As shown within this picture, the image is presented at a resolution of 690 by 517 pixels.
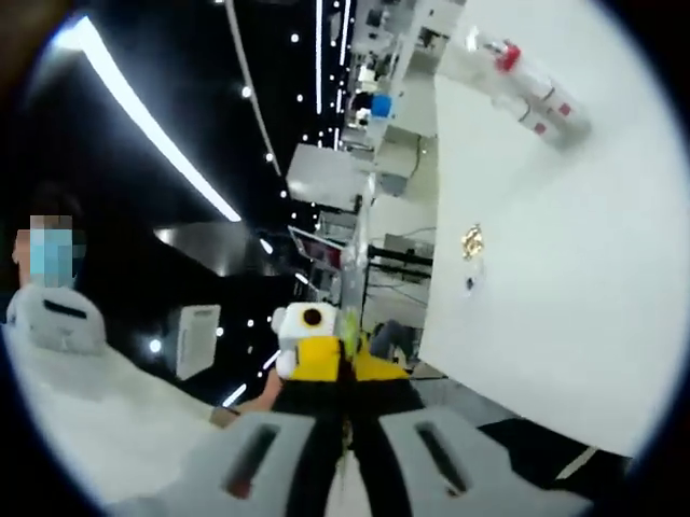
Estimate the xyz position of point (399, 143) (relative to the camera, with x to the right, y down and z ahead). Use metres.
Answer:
(0.934, -1.973, 3.550)

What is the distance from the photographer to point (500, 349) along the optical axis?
252 mm

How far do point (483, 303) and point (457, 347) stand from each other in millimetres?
105

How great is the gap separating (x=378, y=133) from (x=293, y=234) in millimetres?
3150

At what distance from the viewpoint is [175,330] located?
6.049ft

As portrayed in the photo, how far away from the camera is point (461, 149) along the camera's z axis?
1.623 feet

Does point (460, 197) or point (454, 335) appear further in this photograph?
point (460, 197)

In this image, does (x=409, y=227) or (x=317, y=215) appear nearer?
(x=409, y=227)

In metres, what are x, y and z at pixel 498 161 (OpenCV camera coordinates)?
(0.289, -0.180, 0.329)

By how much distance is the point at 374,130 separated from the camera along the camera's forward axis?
10.402 ft

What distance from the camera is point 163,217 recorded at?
179.8cm

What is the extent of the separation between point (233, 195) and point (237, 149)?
0.760 m

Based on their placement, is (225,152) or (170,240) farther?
(225,152)

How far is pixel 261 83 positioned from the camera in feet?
8.670

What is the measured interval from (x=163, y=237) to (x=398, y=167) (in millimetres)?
3697

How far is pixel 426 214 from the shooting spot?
7.148 ft

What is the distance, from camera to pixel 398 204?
216.9 centimetres

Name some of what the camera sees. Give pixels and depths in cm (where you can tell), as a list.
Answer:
- small gold packet (472, 238): 40.5 cm
- bottles (528, 87)
